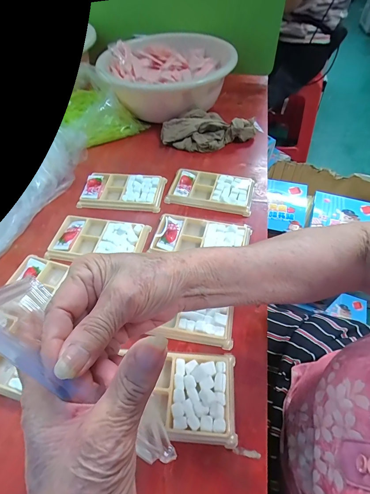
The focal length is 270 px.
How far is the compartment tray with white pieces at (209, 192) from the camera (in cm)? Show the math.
Edges: (170, 185), (252, 198)
Actual span ~ 13.7 cm
Span in pixels = sqrt((252 - 170)**2 + (198 - 185)**2) = 83 px
Distance = focal length * actual span / span in pixels = 270 * 13.7 / 83 = 44.6 cm
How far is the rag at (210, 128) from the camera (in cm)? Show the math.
Edges: (162, 124), (251, 139)
Actual span ~ 17.5 cm
Span in pixels = sqrt((251 - 162)**2 + (139 - 124)**2) = 90 px
Distance = focal length * actual span / span in pixels = 270 * 17.5 / 90 = 52.5 cm
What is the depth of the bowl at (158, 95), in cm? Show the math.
Edges: (110, 87), (237, 52)
Actual span ~ 29.1 cm
Span in pixels = sqrt((237 - 110)**2 + (87 - 52)**2) = 132 px
Distance = focal length * actual span / span in pixels = 270 * 29.1 / 132 = 59.5 cm
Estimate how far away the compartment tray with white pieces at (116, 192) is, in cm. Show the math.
Edges: (82, 189), (162, 195)
Actual span ~ 13.5 cm
Span in pixels = sqrt((162 - 82)**2 + (195 - 189)**2) = 80 px
Distance = focal length * actual span / span in pixels = 270 * 13.5 / 80 = 45.6 cm
